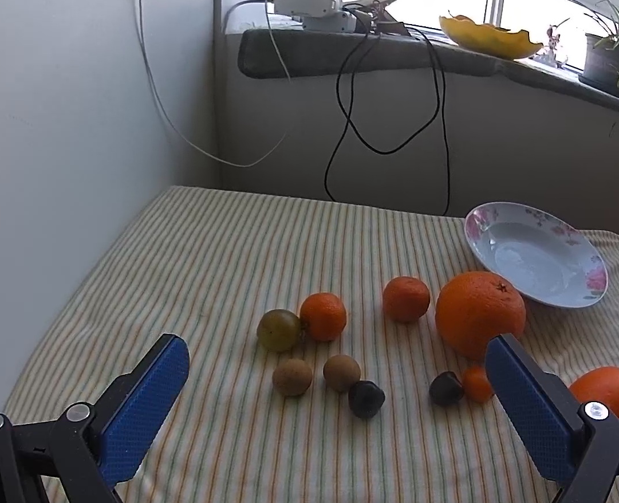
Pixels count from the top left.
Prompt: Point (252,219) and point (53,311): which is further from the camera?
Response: Point (252,219)

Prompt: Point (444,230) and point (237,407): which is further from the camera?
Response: Point (444,230)

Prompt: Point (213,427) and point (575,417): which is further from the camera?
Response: Point (213,427)

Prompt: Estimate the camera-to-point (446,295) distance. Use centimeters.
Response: Approx. 25.2 cm

